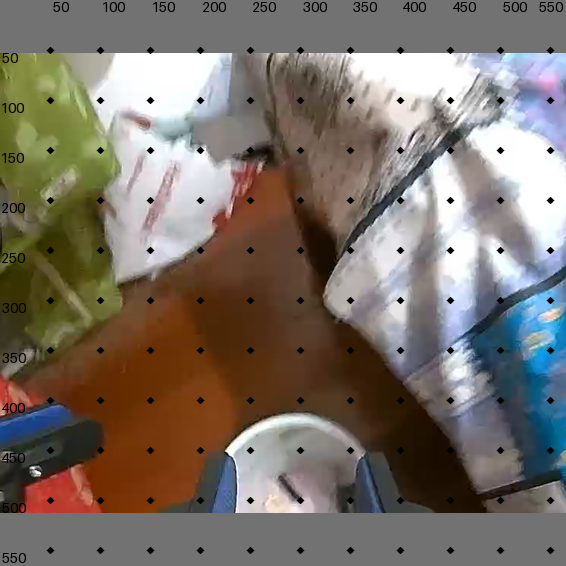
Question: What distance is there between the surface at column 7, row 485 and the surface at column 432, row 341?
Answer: 29.3 cm

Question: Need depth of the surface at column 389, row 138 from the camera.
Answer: 30.6 cm

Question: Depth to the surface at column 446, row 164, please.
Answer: 29.6 cm

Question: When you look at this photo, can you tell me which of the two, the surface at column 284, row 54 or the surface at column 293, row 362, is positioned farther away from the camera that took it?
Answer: the surface at column 293, row 362

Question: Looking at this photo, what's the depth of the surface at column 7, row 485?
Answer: 12.4 cm

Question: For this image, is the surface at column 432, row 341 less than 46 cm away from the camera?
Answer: yes

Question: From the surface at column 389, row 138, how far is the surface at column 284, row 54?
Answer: 15.9 cm

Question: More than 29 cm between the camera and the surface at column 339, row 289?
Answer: yes

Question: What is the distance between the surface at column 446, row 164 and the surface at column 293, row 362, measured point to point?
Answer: 52.6 cm

